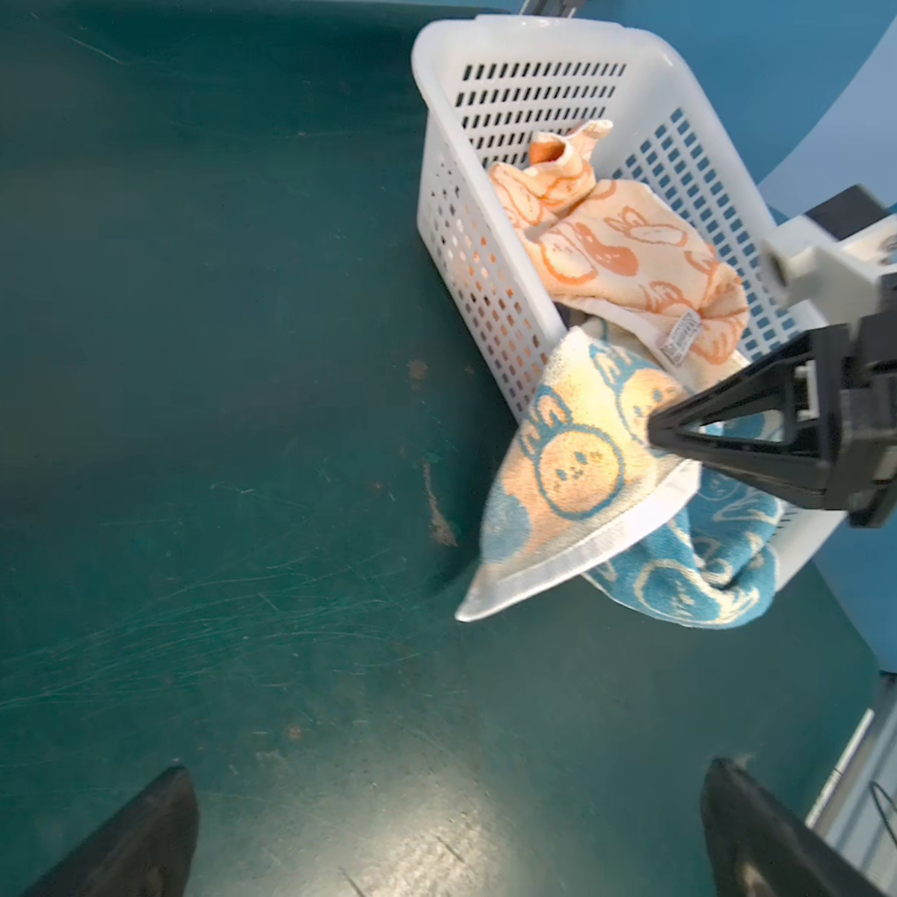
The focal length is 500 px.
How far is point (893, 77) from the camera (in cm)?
34.0
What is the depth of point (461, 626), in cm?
30.2
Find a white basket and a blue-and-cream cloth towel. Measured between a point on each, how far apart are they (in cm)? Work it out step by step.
White basket: pixel (510, 76), depth: about 31.2 cm
Blue-and-cream cloth towel: pixel (600, 506), depth: about 26.3 cm
Offset across the image: about 25.0 cm
Depth offset = 31.2 - 26.3 = 4.9 cm
Straight-line distance = sqrt(offset across the image^2 + depth offset^2) = sqrt(25.0^2 + 4.9^2) = 25.5 cm
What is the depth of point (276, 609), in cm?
26.2
